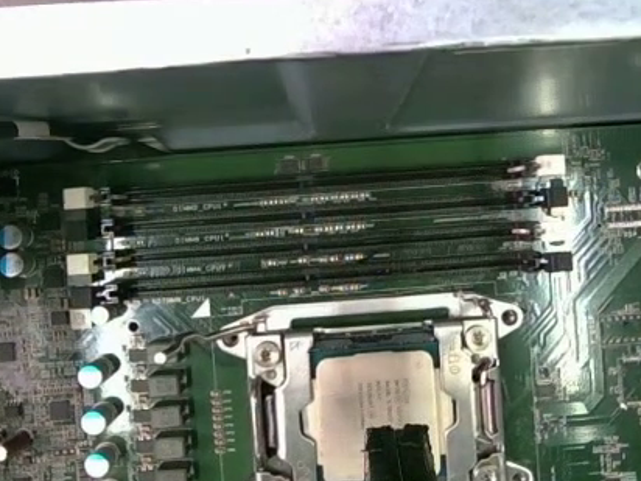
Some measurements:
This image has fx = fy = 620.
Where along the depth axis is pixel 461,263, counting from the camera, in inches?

approximately 8.2 inches

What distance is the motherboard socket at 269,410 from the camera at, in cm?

approximately 20.9 centimetres

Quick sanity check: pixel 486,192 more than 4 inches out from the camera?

yes

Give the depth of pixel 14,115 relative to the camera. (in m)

approximately 0.158 metres

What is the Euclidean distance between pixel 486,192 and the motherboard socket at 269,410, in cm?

approximately 10.3 centimetres

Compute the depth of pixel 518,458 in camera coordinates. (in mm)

approximately 212 millimetres

